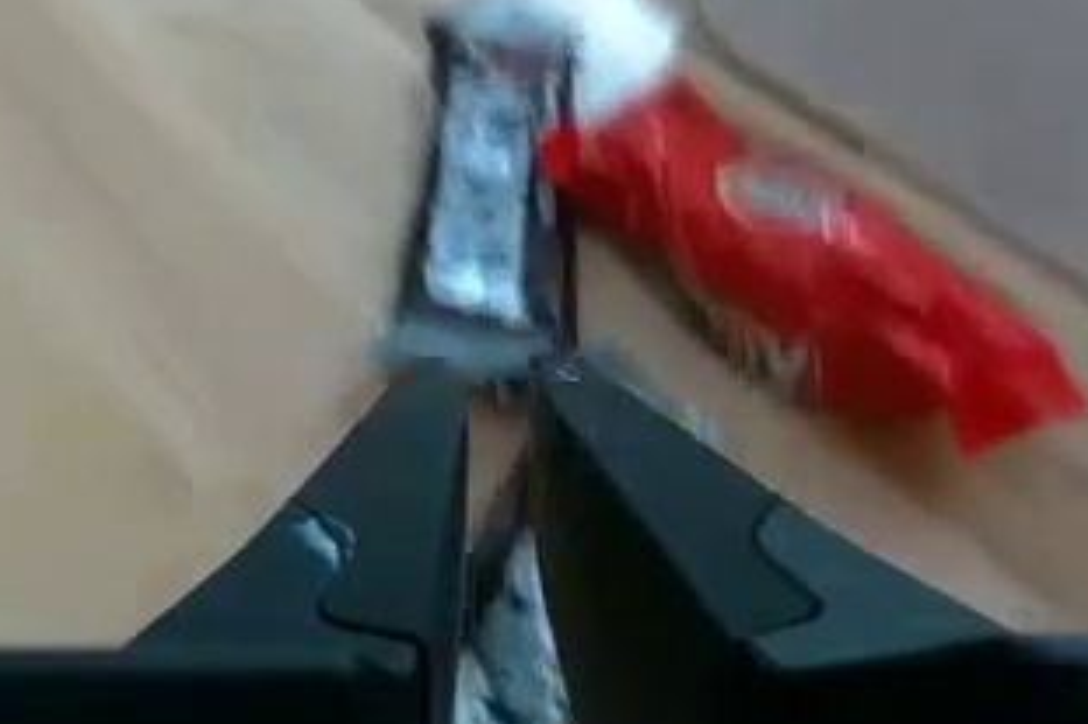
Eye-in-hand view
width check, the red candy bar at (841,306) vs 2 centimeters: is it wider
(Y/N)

Y

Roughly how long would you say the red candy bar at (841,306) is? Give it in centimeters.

7.2

